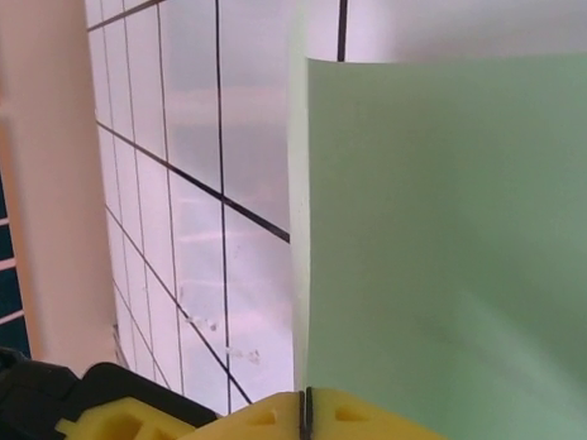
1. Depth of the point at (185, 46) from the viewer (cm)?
Around 26.8 cm.
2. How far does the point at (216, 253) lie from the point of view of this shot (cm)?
Somewhere near 26.6 cm.
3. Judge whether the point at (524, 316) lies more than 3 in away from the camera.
yes
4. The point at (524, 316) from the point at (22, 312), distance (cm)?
That's roughly 69.2 cm.
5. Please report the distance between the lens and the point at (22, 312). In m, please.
Maybe 0.652 m.
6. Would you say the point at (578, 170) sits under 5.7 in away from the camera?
yes
